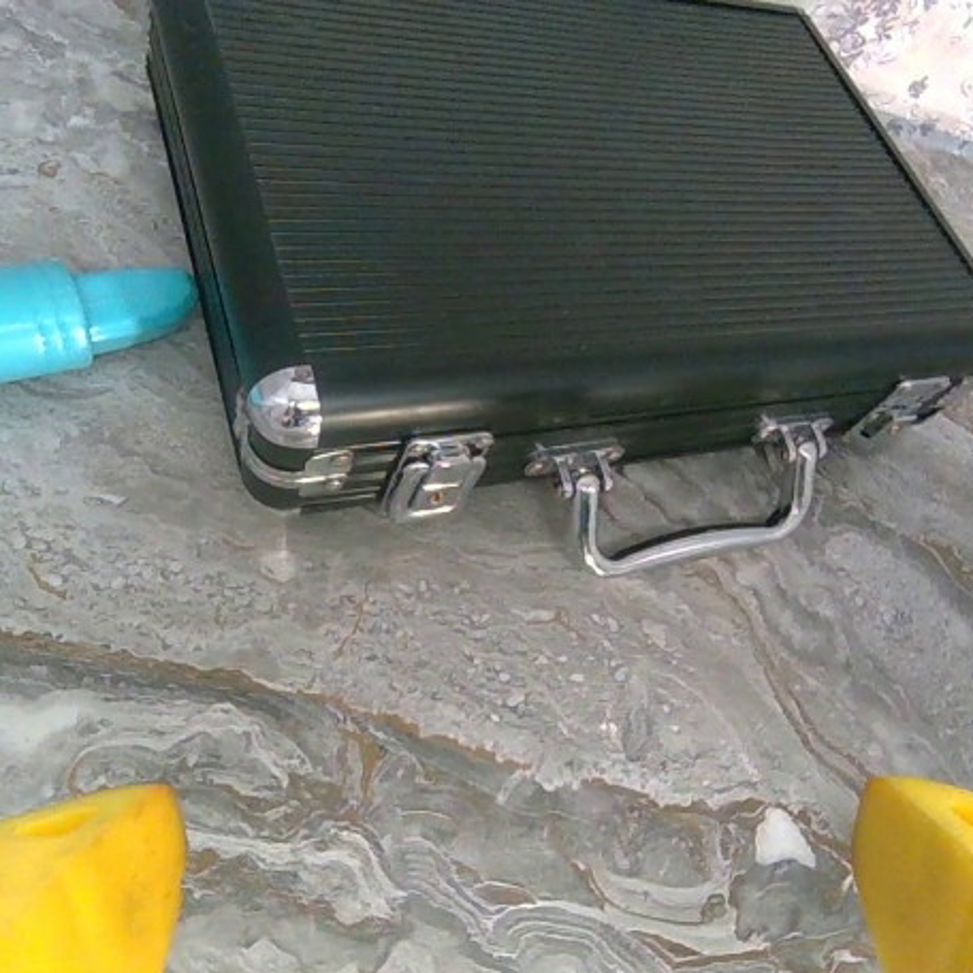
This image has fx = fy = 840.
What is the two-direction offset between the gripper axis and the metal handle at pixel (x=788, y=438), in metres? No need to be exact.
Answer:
0.10m right; 0.04m down
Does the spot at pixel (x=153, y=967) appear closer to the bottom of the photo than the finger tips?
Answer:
yes
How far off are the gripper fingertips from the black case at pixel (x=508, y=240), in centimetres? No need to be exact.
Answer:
20cm
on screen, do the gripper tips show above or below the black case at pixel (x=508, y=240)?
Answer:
below
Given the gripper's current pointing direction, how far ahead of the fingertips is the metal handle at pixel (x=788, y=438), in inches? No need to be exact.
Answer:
9in
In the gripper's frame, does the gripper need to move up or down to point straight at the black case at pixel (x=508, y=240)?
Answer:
up
